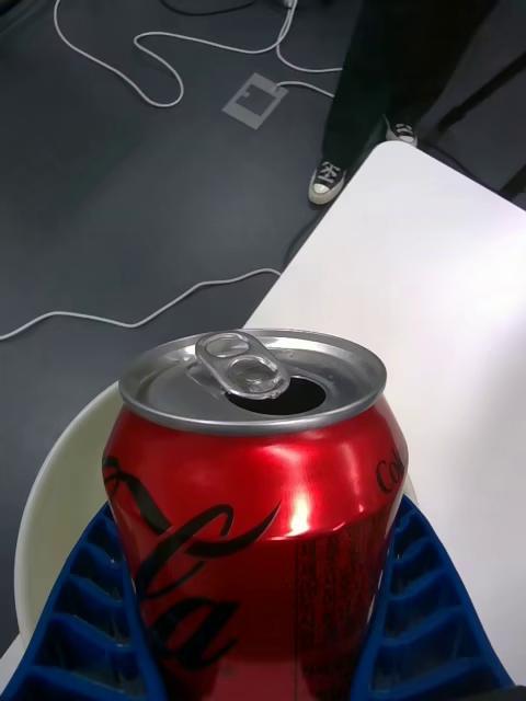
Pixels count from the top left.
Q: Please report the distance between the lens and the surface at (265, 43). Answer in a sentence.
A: The distance between the lens and the surface at (265, 43) is 1.67 m.
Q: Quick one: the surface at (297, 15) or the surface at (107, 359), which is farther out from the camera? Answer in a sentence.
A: Between the surface at (107, 359) and the surface at (297, 15), the greater distance from the camera belongs to the surface at (297, 15).
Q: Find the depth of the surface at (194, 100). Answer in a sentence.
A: From where the picture was taken, the surface at (194, 100) is about 1.57 m away.
